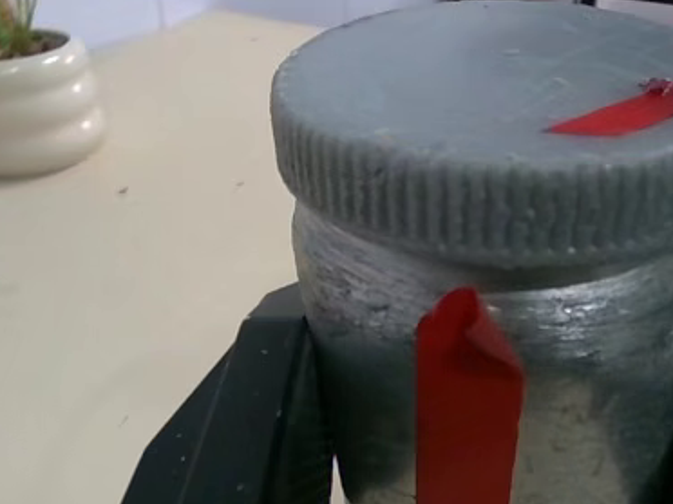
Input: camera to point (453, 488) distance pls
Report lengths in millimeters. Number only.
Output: 67
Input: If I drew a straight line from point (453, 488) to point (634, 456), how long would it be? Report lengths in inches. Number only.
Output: 0.7
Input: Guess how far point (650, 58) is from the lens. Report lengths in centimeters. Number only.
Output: 7.2
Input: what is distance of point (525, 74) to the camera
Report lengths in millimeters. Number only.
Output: 70
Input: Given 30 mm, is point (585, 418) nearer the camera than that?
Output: No
